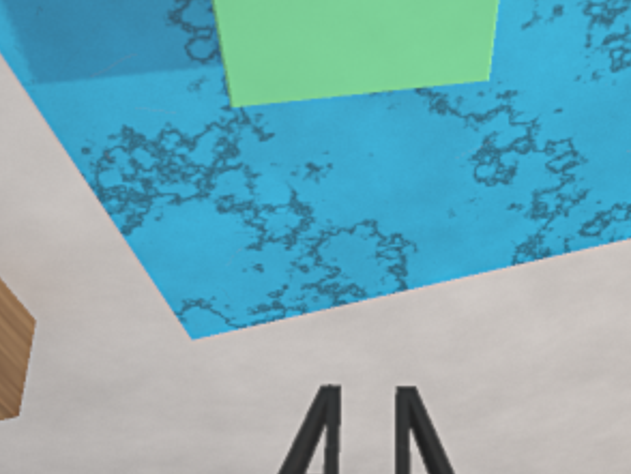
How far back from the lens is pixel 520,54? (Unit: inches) approx. 10.7 in
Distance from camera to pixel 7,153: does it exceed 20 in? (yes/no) no
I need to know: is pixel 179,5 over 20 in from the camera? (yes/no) no
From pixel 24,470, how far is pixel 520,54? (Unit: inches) approx. 14.6 in
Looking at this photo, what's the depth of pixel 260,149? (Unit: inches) approx. 11.6 in
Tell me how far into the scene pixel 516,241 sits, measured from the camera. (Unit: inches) approx. 13.9 in
